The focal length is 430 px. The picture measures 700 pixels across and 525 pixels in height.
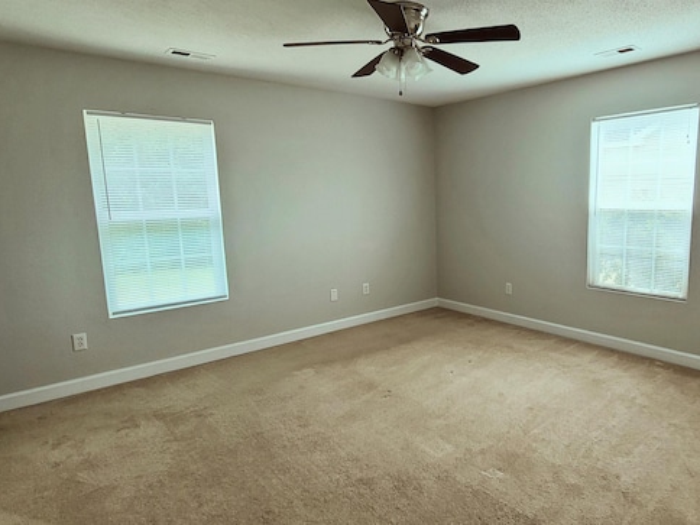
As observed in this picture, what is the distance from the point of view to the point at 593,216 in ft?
13.1

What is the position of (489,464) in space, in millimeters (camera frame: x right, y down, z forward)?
(726, 1056, 2247)

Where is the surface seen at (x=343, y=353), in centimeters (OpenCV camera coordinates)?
(-6, 83, 391)

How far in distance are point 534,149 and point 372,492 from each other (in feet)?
11.8

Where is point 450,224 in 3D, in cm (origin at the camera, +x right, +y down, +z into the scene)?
(122, -46, 523)

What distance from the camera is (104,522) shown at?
1892 mm

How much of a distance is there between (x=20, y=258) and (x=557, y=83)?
467cm

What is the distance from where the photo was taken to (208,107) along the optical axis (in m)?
3.57

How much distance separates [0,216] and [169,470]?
6.78ft

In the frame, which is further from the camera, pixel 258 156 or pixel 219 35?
pixel 258 156

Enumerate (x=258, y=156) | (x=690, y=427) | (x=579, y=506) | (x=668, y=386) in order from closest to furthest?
(x=579, y=506)
(x=690, y=427)
(x=668, y=386)
(x=258, y=156)

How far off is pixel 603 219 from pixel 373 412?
2.78m

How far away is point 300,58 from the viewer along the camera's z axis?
126 inches

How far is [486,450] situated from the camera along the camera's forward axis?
2376mm

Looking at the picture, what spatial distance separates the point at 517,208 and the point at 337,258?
6.41 feet

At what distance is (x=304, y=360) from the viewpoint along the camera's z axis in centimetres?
376

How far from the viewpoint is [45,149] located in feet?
9.62

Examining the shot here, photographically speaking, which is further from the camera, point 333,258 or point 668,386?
point 333,258

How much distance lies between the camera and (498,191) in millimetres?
4668

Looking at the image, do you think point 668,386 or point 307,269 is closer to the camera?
point 668,386

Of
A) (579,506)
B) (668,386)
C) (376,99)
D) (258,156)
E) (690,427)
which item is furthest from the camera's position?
(376,99)

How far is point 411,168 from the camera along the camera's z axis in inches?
200

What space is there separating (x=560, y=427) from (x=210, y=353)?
2771 millimetres
